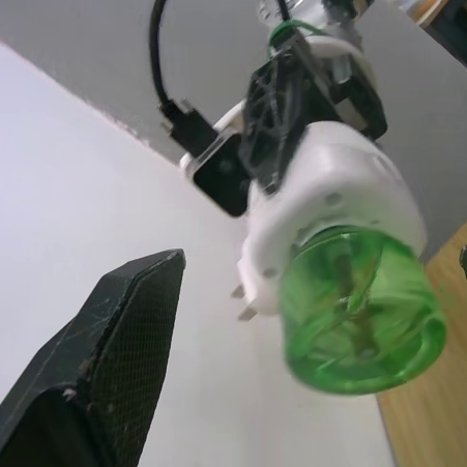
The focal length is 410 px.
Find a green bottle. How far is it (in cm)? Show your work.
Location: (363, 318)
Edge pixels: (363, 229), (363, 392)
Size in the image = 392 − 229 = 163 px
Physical size ≈ 4.1 cm
Depth = focal length × physical size / size in the image = 410 × 4.1 / 163 = 10.3 cm
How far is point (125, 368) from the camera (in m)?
0.068
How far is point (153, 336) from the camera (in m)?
0.080
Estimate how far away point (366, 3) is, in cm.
28.8
